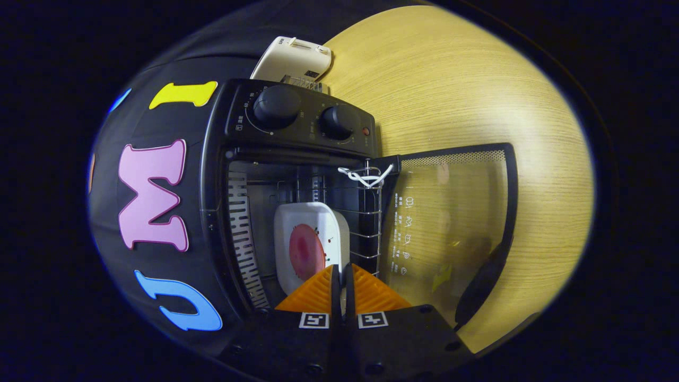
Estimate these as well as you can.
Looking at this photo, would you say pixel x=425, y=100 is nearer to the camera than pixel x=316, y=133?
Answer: no
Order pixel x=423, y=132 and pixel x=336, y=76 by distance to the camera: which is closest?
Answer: pixel x=423, y=132
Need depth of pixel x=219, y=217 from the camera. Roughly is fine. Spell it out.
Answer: nine centimetres
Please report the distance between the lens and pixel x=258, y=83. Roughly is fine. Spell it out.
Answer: nine centimetres
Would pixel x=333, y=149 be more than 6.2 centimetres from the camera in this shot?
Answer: yes
